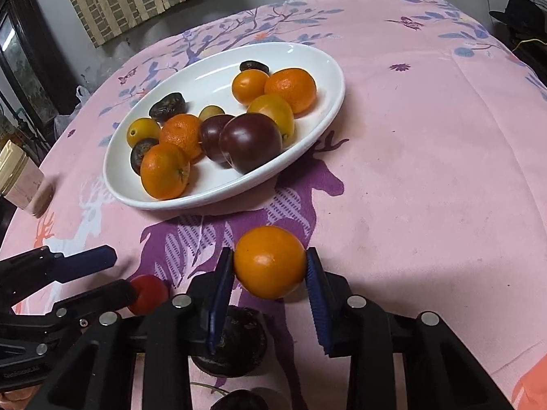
Suppose the image is mirrored across its vertical midline. Is the red cherry tomato at (149, 293) then left or right of centre?
[a] left
[b] right
=> b
To correct an aim that landed on the red cherry tomato at (149, 293) when the orange fruit at (269, 262) was the target, which way in the image should it move, right or left?
[a] right
[b] left
=> a
